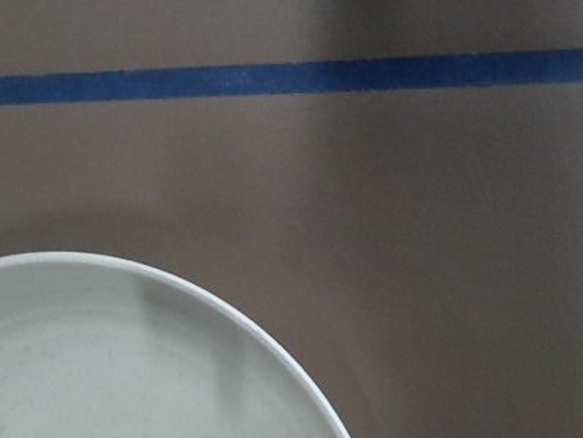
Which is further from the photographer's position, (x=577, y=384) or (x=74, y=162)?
(x=74, y=162)

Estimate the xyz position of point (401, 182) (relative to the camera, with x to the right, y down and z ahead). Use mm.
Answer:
(35, -11, 212)

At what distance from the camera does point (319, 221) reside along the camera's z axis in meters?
0.22

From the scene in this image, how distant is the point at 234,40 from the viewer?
222 millimetres

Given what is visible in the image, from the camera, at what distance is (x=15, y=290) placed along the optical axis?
8.68 inches

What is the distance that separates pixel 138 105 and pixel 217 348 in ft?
0.28

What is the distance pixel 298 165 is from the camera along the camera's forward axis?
218 millimetres

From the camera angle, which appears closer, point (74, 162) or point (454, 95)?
point (454, 95)

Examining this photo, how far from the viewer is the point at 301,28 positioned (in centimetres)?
21.8

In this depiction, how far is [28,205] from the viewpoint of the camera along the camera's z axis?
237 mm

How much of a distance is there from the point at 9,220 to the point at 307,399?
0.401ft

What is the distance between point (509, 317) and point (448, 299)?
0.02 metres

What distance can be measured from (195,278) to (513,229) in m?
0.10

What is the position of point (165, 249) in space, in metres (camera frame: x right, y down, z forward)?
(-0.043, 0.010, 0.228)

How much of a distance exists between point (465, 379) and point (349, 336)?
0.04 meters

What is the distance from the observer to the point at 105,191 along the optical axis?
23.1cm

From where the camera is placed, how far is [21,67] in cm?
23.7

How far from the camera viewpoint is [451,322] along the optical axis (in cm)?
20.9

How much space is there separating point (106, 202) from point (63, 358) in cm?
5.4

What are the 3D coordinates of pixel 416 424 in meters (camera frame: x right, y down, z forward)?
(0.040, 0.065, 0.211)

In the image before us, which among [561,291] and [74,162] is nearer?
[561,291]
